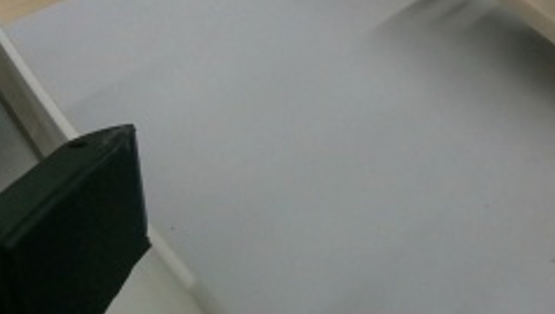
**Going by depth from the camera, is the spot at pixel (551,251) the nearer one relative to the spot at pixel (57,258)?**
no

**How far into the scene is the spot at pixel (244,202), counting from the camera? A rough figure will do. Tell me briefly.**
It's roughly 24 cm from the lens.

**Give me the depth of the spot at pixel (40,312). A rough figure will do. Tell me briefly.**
Looks like 7 cm.

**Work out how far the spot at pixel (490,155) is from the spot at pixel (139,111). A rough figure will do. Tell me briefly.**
Around 19 cm, point to point.

